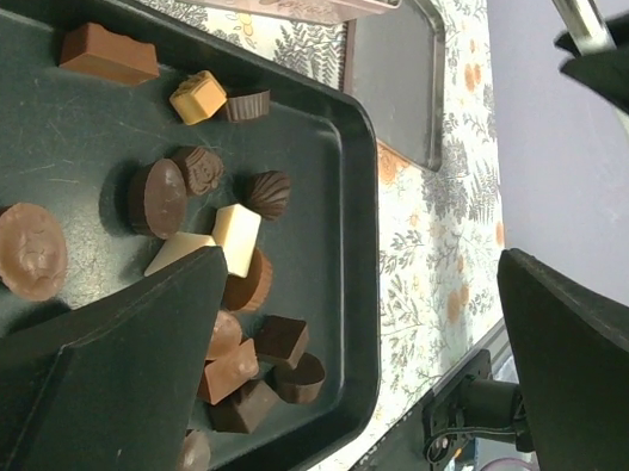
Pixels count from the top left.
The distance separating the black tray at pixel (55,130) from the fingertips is 14.9cm.
